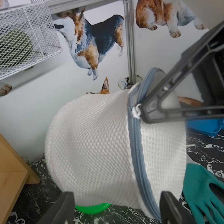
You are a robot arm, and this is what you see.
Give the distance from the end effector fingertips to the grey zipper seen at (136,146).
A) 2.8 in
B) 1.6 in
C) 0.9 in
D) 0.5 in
B
